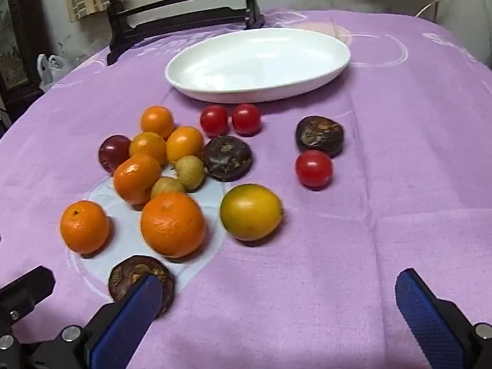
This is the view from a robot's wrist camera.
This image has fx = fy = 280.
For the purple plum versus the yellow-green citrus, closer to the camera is the yellow-green citrus.
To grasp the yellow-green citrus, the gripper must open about 4.0 cm.
